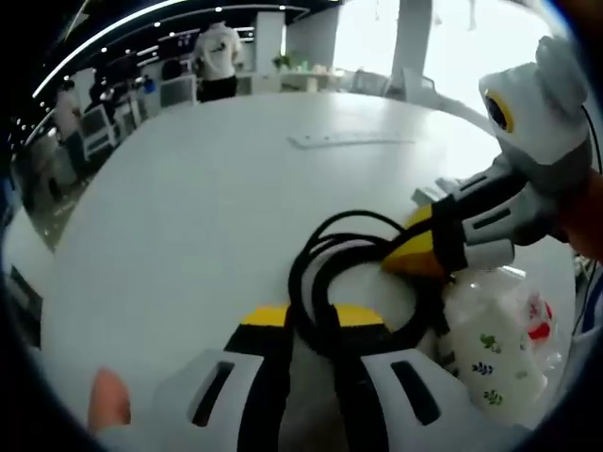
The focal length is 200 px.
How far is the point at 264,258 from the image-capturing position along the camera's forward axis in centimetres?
15.3

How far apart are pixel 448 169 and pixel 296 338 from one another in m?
0.380

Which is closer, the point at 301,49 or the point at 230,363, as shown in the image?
the point at 230,363

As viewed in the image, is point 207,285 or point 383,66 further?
point 383,66

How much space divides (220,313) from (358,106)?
0.710 m

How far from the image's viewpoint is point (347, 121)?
1.438 feet

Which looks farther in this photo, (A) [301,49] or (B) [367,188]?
(A) [301,49]

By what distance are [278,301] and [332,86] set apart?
317.7 centimetres

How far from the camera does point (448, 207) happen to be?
126 mm

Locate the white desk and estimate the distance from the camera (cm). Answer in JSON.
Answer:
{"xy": [207, 207], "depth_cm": 18.9}

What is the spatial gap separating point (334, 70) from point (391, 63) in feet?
3.209

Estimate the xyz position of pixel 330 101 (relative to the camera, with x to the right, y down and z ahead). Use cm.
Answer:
(7.5, -43.8, 63.4)

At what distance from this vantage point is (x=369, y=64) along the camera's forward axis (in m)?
2.599

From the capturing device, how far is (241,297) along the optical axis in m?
0.127

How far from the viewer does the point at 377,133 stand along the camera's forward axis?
393 millimetres

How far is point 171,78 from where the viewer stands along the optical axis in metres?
1.322

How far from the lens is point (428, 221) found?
13.6 centimetres

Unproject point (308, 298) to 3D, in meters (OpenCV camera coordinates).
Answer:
(-0.001, 0.053, 0.131)
